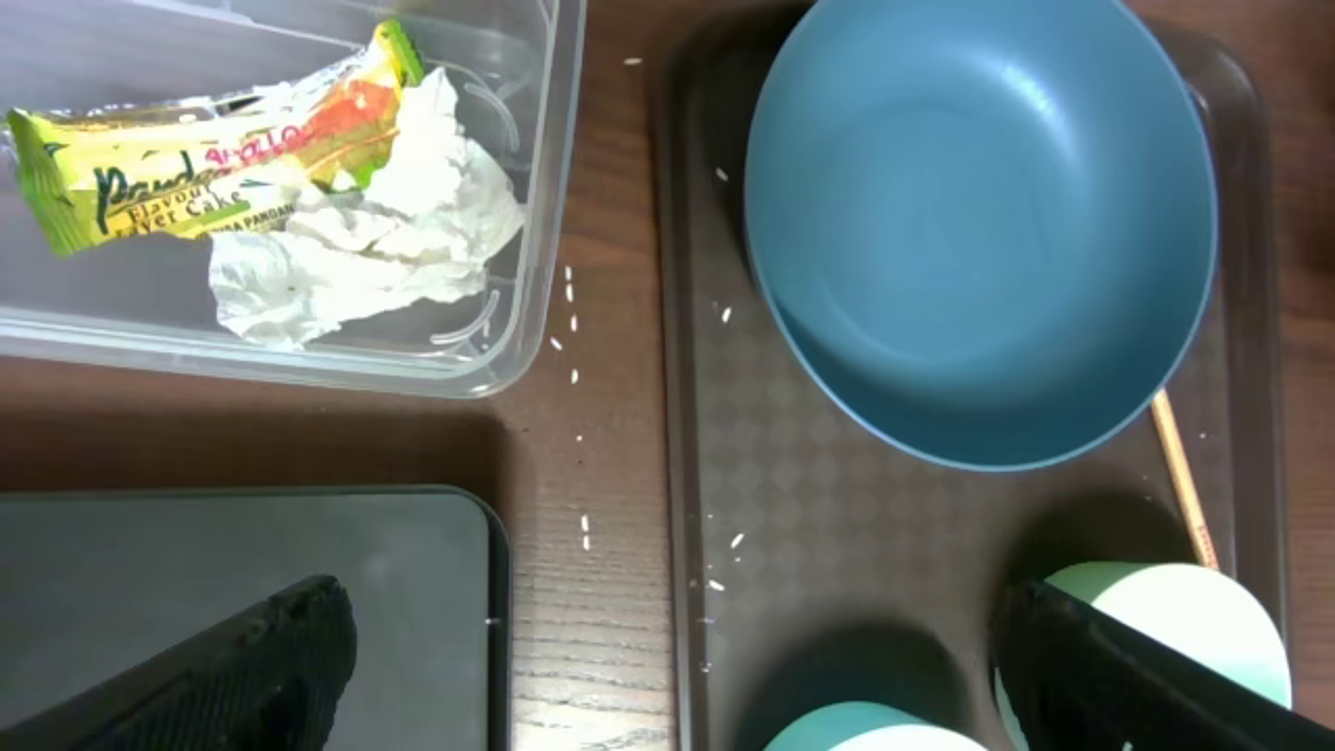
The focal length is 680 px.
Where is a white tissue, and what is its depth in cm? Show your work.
Pixel: (372, 251)
Endpoints: (246, 340), (489, 155)
Size in pixels = sqrt((489 - 246)^2 + (340 - 155)^2) = 305 px
Physical size ≈ 9.9 cm
Distance from the camera = focal length * physical size / size in pixels = 680 * 9.9 / 305 = 22.1 cm
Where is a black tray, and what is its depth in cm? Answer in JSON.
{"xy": [887, 539], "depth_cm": 29.6}
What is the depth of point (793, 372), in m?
0.289
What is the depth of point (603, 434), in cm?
27.6
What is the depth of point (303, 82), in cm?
23.4
